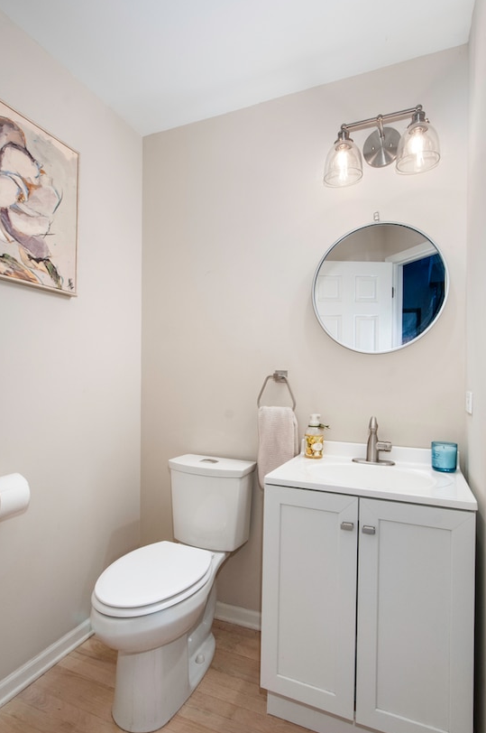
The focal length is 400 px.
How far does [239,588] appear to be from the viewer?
6.35 ft

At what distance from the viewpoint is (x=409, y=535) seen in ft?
3.90

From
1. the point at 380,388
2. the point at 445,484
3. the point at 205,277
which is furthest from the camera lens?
the point at 205,277

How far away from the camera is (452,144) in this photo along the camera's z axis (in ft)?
5.26

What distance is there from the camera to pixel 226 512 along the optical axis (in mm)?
1742

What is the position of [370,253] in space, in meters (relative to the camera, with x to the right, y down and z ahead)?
(0.54, -0.48, 1.72)

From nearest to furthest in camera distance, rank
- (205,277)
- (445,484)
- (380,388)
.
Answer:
(445,484) < (380,388) < (205,277)

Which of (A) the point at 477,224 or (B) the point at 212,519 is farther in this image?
(B) the point at 212,519

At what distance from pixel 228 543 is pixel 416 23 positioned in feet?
7.13

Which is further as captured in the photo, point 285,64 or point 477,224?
point 285,64

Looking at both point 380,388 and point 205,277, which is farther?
point 205,277

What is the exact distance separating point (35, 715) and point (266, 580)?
3.06 feet

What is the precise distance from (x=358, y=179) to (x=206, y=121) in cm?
94

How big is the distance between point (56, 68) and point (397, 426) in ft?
6.73

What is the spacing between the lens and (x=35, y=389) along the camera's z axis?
5.23ft

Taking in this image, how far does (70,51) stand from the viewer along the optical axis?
168 centimetres

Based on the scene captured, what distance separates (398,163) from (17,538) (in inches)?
79.8

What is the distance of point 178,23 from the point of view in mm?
1572

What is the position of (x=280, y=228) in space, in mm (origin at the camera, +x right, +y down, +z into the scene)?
(177, -638, 1901)

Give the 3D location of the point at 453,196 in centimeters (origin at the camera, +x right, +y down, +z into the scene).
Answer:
(82, -66, 160)

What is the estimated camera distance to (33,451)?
157 cm

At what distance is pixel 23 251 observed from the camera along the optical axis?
153cm

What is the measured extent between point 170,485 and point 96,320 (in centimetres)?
90
